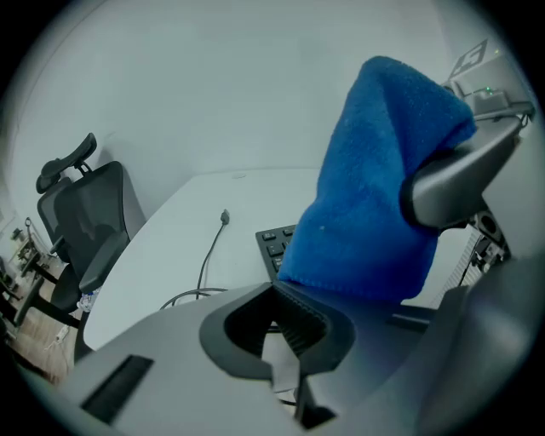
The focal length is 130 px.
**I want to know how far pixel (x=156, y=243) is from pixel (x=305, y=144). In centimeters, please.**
approximately 58 centimeters

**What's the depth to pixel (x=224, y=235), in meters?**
approximately 0.20 meters

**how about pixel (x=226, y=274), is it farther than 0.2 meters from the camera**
no

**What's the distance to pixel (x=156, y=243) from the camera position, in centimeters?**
approximately 18 centimeters

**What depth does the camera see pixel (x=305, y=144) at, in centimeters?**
approximately 49 centimeters

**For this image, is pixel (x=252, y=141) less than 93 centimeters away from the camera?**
yes

